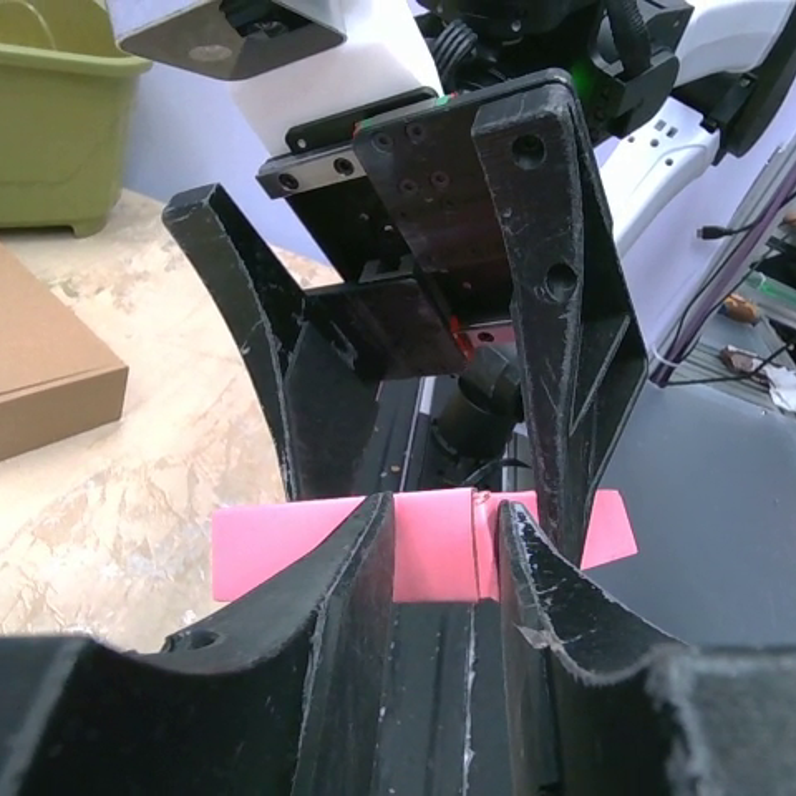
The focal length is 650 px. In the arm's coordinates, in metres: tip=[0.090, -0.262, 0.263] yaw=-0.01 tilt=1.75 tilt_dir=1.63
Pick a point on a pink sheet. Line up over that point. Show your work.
Pink sheet: pixel (446, 559)
Going straight down, the gripper lands: below the picture
Offset right in the picture ~ 0.002 m
Offset up in the picture ~ -0.012 m (as if seen from straight overhead; perspective puts the point's pixel above the landing spot)
Picture right, in the arm's axes = (cos(yaw), sin(yaw)) = (cos(-0.01), sin(-0.01)) = (1.000, -0.010)
Picture up, in the arm's axes = (-sin(yaw), cos(yaw)) = (0.010, 1.000)
Move = offset right * picture right + offset up * picture up = 0.002 * (1.000, -0.010) + (-0.012) * (0.010, 1.000) = (0.002, -0.012) m
Target = tip + move = (0.090, -0.262) + (0.002, -0.012) = (0.092, -0.274) m
Length of the move = sqrt(0.002**2 + (-0.012)**2) = 0.012 m
Lined up already (within 0.02 m)? 0.012 < 0.02, so yes
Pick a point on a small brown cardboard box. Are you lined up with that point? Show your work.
Small brown cardboard box: pixel (30, 380)
Going straight down, the gripper lands: below the picture
Offset right in the picture ~ -0.201 m
Offset up in the picture ~ 0.215 m
Picture right, in the arm's axes = (cos(yaw), sin(yaw)) = (cos(-0.01), sin(-0.01)) = (1.000, -0.010)
Picture up, in the arm's axes = (-sin(yaw), cos(yaw)) = (0.010, 1.000)
Move = offset right * picture right + offset up * picture up = -0.201 * (1.000, -0.010) + 0.215 * (0.010, 1.000) = (-0.199, 0.217) m
Target = tip + move = (0.090, -0.262) + (-0.199, 0.217) = (-0.109, -0.045) m
Length of the move = sqrt((-0.199)**2 + 0.217**2) = 0.294 m
Lined up (within 0.02 m)? 0.294 >= 0.02, so no
